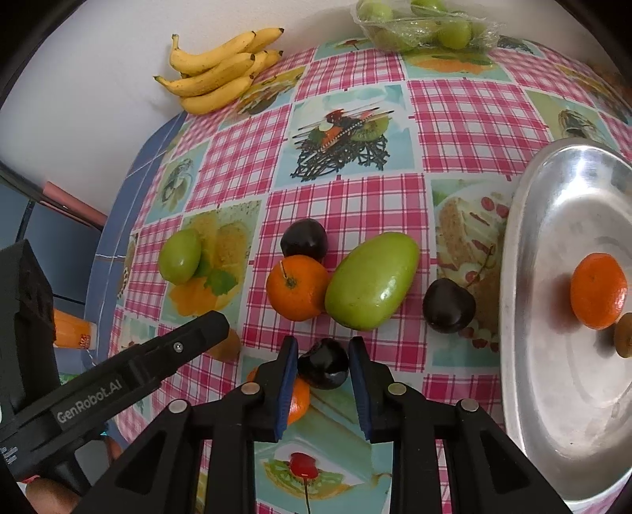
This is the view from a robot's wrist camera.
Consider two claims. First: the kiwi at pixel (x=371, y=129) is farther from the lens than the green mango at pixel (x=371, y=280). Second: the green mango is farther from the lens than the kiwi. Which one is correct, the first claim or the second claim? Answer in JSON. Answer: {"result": "the first claim"}
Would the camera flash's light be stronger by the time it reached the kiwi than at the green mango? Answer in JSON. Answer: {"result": "no"}
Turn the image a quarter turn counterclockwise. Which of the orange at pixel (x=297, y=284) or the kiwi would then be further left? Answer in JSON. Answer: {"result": "the kiwi"}
